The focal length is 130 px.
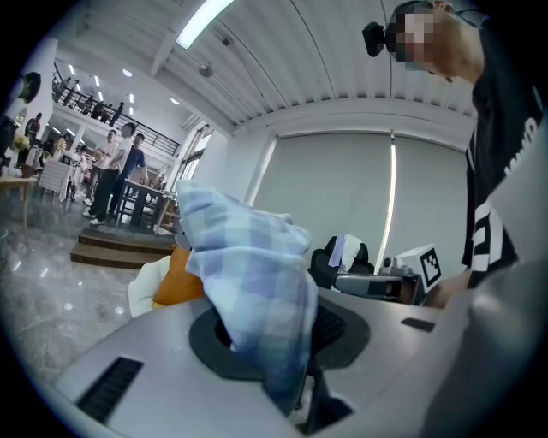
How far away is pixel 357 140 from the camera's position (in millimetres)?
1372

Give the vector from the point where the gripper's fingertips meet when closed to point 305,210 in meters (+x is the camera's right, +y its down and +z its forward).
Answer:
(0.354, -0.157, 1.418)

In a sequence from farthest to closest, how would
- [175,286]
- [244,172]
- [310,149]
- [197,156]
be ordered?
[197,156]
[244,172]
[310,149]
[175,286]

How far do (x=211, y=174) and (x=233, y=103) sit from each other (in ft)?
4.91

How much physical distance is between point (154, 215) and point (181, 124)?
662.6cm

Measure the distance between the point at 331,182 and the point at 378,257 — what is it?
3.188 feet

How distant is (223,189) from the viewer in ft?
7.09

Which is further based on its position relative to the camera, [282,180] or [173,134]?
[173,134]

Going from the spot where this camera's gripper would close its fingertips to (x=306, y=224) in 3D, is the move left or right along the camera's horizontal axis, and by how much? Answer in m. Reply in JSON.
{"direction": "right", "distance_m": 0.363}

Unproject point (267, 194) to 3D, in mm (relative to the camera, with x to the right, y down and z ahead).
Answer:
(-111, -364, 1862)

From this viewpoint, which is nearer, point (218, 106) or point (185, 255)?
point (185, 255)

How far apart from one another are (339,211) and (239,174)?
1612 millimetres

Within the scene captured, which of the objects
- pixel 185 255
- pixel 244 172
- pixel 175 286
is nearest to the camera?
pixel 175 286

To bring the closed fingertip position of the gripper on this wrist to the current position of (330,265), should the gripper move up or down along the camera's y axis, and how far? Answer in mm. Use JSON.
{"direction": "down", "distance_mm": 319}

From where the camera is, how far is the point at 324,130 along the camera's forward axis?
62.77 inches

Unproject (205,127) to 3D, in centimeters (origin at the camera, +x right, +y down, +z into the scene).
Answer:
(-338.7, -449.5, 509.0)

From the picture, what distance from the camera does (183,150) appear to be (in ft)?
16.80

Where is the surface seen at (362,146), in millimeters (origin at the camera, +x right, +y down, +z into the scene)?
(1107, -925, 1325)

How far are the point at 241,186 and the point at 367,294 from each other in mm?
2003

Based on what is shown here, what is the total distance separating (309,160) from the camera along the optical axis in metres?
1.65

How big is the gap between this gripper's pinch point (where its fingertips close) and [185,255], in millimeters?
1193

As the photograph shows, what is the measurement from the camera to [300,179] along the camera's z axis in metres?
1.66

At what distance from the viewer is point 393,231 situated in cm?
99.2

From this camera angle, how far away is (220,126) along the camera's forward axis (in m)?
2.17

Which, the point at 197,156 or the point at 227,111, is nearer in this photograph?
the point at 227,111

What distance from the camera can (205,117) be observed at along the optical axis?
1.92 metres

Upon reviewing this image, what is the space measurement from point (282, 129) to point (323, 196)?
4.567ft
